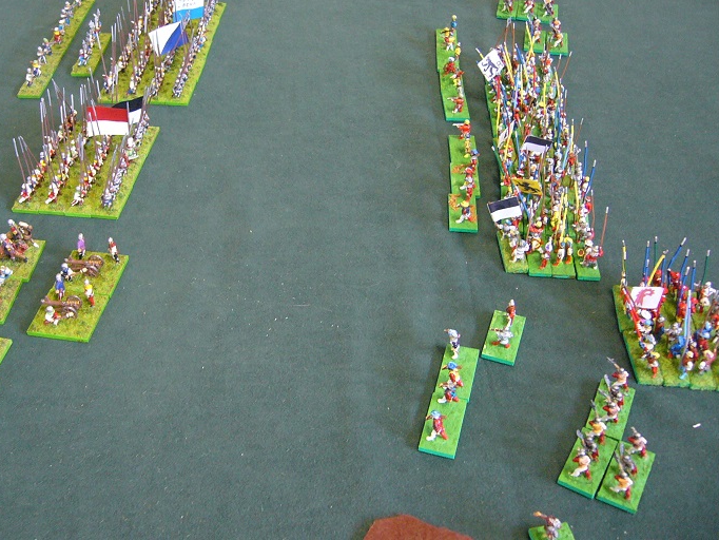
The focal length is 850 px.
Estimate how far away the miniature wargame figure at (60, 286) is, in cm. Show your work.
Edges: (59, 272), (62, 299)
Actual size ≈ 1.8 cm
Apparent size = √((62 - 59)² + (299 - 272)²) = 27 px
Depth = focal length · actual size / apparent size = 850 · 1.8 / 27 = 56.7 cm
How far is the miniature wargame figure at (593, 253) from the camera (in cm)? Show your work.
Edges: (592, 242), (588, 267)
Actual size ≈ 1.7 cm
Apparent size = √((592 - 588)² + (267 - 242)²) = 25 px
Depth = focal length · actual size / apparent size = 850 · 1.7 / 25 = 57.8 cm
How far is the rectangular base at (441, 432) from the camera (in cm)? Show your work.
Edges: (460, 400), (446, 458)
Actual size ≈ 3.4 cm
Apparent size = √((460 - 446)² + (458 - 400)²) = 60 px
Depth = focal length · actual size / apparent size = 850 · 3.4 / 60 = 48.2 cm
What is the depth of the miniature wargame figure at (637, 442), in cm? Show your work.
Edges: (632, 427), (645, 456)
Actual size ≈ 1.8 cm
Apparent size = √((645 - 632)² + (456 - 427)²) = 32 px
Depth = focal length · actual size / apparent size = 850 · 1.8 / 32 = 47.8 cm
